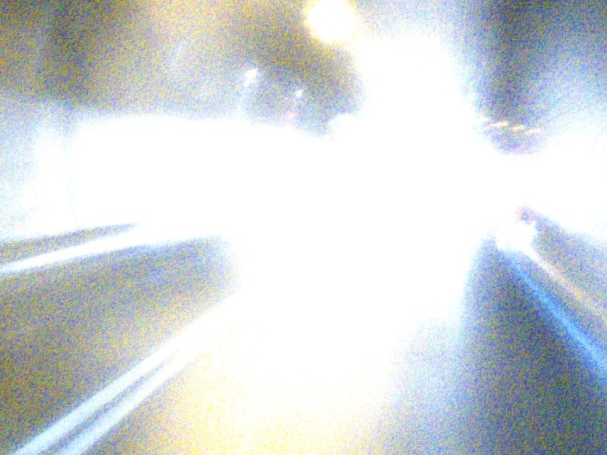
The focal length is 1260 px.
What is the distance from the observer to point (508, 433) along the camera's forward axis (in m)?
7.26

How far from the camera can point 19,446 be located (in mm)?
6931

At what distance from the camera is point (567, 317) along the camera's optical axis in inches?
503

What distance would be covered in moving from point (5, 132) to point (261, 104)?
82.4ft

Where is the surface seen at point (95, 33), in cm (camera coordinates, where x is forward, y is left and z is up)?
(2613, 425, 379)

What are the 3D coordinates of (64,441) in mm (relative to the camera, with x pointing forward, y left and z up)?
(7257, 1326, -1136)

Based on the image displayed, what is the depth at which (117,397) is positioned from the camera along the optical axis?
8536 mm

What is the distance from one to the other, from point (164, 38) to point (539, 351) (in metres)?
22.3

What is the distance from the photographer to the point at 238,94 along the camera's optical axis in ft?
138

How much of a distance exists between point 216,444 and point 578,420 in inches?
89.2

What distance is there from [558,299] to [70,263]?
862 centimetres

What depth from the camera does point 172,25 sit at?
3061 cm

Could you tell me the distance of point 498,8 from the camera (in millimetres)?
29096

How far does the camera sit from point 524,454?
270 inches

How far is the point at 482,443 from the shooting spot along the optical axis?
6.98 metres

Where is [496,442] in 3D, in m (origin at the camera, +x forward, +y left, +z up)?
(7.33, -1.13, -1.20)
